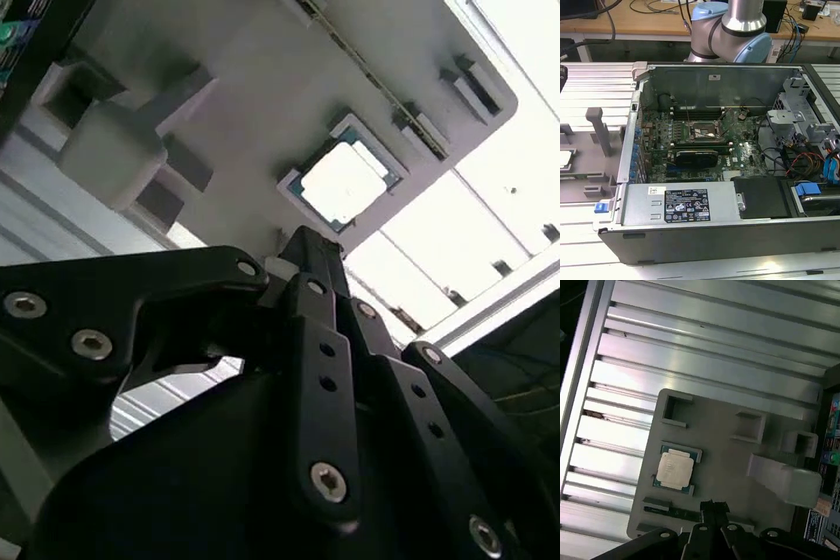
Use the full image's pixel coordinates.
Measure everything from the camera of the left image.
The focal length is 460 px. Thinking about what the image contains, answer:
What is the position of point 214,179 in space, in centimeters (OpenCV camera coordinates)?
(-4.3, -6.6, 30.5)

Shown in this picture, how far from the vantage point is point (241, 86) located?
27.3 centimetres

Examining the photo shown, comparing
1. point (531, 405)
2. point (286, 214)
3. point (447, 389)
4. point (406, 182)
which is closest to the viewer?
point (447, 389)

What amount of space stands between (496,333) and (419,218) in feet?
3.748

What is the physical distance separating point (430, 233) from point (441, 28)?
5.14 inches

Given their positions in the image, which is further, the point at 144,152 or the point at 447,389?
the point at 144,152

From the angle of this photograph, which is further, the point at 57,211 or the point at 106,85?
the point at 57,211

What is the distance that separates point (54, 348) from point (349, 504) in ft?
0.155

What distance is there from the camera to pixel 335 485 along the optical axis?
6.4 centimetres

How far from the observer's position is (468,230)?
324 millimetres

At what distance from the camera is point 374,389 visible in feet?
0.322

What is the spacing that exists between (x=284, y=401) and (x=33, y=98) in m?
0.246

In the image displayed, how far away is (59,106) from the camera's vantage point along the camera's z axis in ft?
0.841

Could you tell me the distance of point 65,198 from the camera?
325 mm

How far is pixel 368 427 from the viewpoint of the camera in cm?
8.7

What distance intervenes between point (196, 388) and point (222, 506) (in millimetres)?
369

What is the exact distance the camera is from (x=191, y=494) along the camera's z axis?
61 millimetres

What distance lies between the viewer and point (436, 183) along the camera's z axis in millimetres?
307

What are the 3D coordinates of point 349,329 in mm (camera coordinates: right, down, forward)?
(18, 13, 119)

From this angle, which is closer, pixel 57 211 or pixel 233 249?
pixel 233 249

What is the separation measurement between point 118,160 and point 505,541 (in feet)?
0.492

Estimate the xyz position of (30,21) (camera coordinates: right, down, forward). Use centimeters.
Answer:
(-13.2, -13.7, 24.1)

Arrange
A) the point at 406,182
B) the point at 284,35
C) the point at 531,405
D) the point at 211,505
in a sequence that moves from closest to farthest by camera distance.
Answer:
the point at 211,505 < the point at 284,35 < the point at 406,182 < the point at 531,405
